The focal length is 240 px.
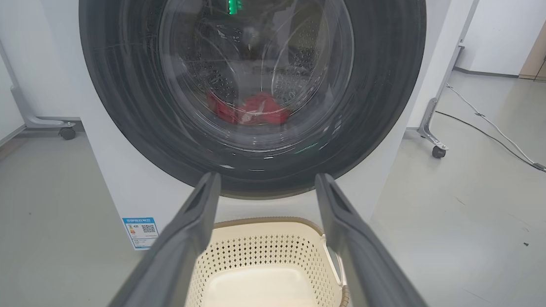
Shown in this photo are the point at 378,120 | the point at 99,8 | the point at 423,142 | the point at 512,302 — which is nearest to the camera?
the point at 99,8

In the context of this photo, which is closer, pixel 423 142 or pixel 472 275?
pixel 472 275

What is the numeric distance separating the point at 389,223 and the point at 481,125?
3.934 feet

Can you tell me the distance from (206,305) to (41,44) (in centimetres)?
99.3

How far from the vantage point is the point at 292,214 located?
52.5 cm

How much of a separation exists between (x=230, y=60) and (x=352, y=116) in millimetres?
231

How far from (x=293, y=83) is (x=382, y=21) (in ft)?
0.584

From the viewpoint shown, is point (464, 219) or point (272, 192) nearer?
point (272, 192)

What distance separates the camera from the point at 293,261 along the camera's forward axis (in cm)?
54.3

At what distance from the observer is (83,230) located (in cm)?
60.8

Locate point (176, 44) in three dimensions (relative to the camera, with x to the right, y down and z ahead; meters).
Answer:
(-0.145, -0.161, 0.346)

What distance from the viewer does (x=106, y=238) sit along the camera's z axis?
59.3 centimetres

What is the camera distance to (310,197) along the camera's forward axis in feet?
1.646

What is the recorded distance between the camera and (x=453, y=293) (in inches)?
21.04

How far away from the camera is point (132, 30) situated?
11.69 inches

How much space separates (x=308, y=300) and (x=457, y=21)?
1088 mm

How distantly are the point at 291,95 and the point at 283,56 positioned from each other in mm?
77

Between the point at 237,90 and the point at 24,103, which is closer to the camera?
the point at 237,90

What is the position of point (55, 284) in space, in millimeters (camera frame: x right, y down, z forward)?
(-459, 277, 489)

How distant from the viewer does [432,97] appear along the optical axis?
105.4 centimetres

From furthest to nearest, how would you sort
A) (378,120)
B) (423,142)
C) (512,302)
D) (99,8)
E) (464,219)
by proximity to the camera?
(423,142) > (464,219) > (512,302) > (378,120) > (99,8)

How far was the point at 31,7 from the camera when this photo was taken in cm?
69.4

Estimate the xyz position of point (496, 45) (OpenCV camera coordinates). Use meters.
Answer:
(2.405, -1.160, 2.422)
